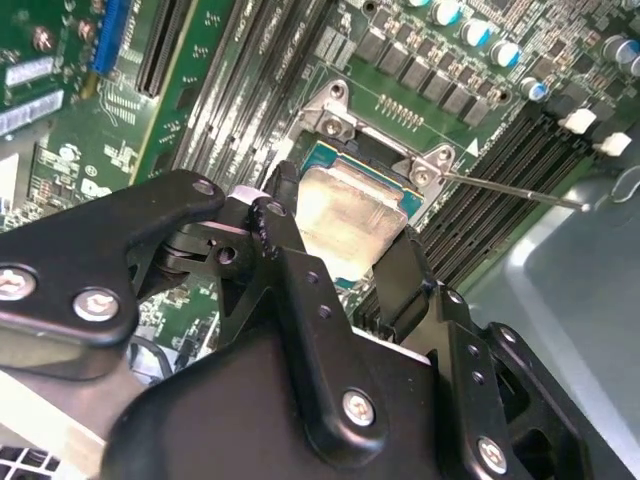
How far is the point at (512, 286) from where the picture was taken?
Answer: About 19.7 centimetres from the camera.
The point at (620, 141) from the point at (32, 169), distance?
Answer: About 25.6 centimetres apart.
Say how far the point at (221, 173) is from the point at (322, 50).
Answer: Best guess: 6.9 centimetres.
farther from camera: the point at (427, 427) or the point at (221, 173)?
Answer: The point at (221, 173) lies farther out.
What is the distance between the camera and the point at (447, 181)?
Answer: Around 18.5 centimetres.
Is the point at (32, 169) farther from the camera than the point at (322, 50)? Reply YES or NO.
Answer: YES
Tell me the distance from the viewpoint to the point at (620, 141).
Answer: The depth is 15.5 centimetres.
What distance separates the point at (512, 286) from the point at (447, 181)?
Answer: approx 6.4 centimetres
